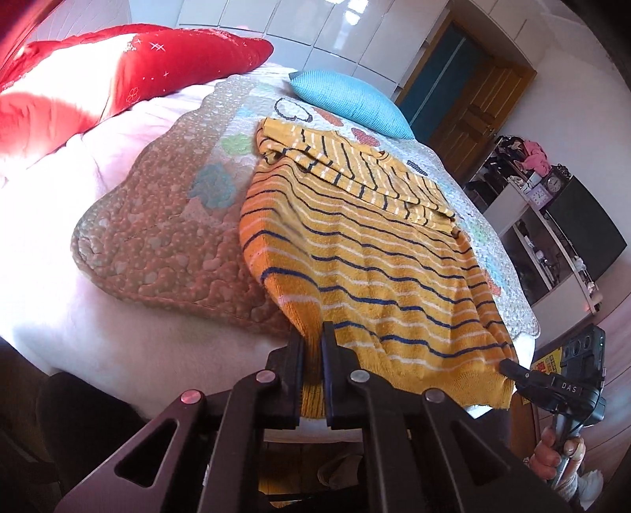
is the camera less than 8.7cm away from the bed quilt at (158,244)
No
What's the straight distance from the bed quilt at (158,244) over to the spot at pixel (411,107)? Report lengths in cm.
346.1
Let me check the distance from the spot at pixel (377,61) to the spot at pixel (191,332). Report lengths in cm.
238.8
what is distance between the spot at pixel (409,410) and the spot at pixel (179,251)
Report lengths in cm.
20.0
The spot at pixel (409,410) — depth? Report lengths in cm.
6.5
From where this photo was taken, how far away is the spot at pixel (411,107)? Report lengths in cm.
254.8
